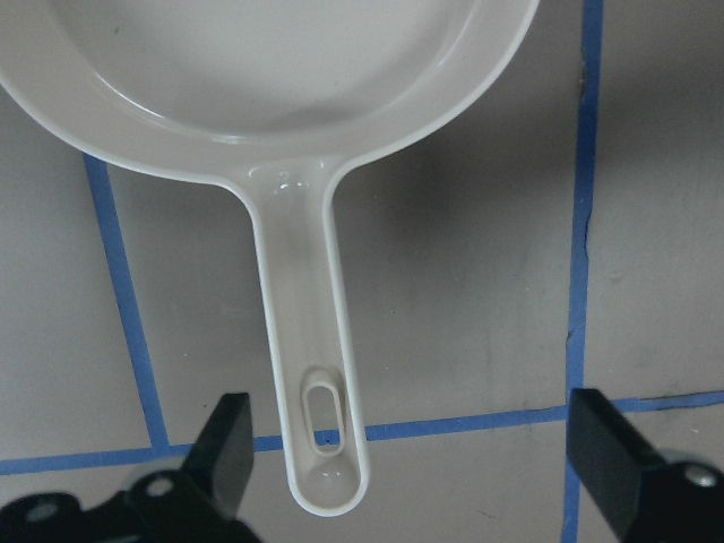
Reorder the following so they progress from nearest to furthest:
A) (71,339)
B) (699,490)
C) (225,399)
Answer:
1. (699,490)
2. (225,399)
3. (71,339)

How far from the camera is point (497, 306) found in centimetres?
28.6

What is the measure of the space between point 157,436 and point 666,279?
29.4cm

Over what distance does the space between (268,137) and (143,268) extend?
0.094m

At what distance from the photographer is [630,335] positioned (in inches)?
11.67

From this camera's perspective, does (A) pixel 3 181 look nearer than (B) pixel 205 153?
No

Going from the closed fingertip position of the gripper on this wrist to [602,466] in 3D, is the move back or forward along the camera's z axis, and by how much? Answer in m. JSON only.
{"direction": "back", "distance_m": 0.037}

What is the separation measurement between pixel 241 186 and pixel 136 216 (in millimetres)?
96

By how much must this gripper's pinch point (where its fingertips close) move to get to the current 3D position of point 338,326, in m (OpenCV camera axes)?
(-0.024, -0.017, 0.041)

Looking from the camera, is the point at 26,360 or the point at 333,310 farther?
the point at 26,360

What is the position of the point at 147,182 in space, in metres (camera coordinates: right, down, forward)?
(-0.108, -0.042, 0.255)

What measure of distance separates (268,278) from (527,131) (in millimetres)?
150

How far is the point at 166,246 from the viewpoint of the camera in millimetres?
265

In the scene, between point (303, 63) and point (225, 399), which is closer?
point (225, 399)

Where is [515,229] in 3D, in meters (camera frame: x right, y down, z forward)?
(0.074, -0.021, 0.274)

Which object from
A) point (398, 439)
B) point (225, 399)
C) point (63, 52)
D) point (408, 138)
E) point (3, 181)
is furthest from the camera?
point (398, 439)

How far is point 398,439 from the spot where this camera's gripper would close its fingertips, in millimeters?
159

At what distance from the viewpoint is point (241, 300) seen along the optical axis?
0.276m

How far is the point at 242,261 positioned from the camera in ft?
0.885

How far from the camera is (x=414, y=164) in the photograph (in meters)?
0.261

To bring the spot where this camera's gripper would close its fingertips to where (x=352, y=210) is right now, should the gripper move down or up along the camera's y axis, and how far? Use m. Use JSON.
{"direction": "up", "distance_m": 0.068}

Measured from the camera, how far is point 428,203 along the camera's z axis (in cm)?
26.7

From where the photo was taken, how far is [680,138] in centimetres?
26.5

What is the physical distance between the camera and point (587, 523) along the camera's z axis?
1.097 ft

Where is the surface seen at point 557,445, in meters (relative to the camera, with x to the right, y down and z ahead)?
(0.111, 0.104, 0.315)
